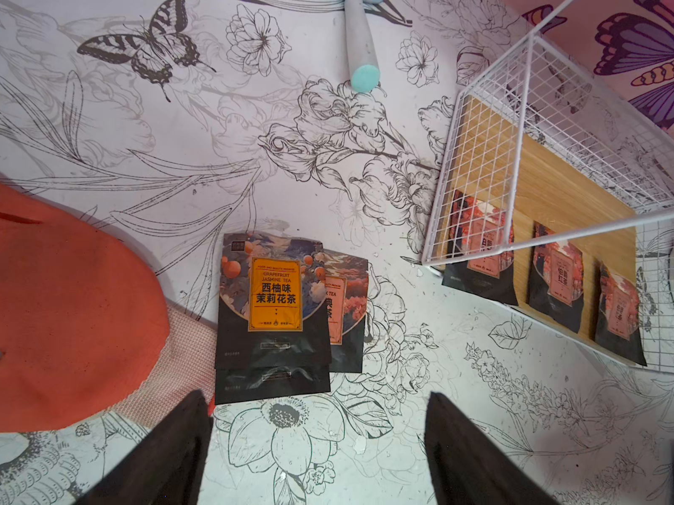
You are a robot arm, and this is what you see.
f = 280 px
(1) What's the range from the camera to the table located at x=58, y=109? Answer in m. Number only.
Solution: 0.180
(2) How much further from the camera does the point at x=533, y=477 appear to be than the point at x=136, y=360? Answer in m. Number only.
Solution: 0.116
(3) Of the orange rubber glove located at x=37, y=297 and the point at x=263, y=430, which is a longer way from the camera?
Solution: point at x=263, y=430
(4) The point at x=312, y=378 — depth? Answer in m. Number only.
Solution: 0.197
